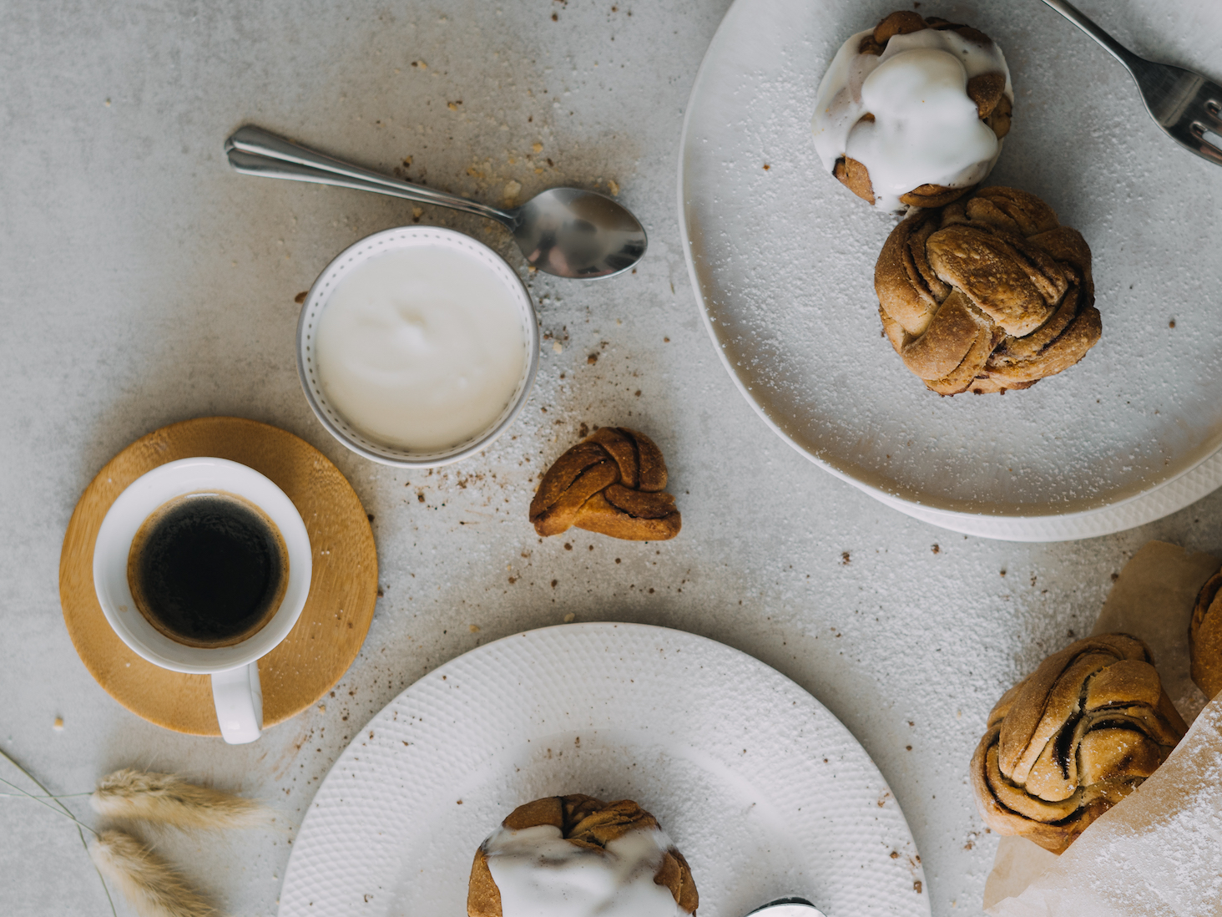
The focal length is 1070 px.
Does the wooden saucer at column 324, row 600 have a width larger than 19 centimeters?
No.
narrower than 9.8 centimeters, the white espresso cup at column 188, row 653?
Yes.
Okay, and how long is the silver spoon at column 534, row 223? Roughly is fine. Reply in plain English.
The longest side of the silver spoon at column 534, row 223 is approximately 14 centimeters.
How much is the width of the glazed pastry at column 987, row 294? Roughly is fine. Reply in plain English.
The width across the glazed pastry at column 987, row 294 works out to 6 centimeters.
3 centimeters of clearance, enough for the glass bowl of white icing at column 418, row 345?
No.
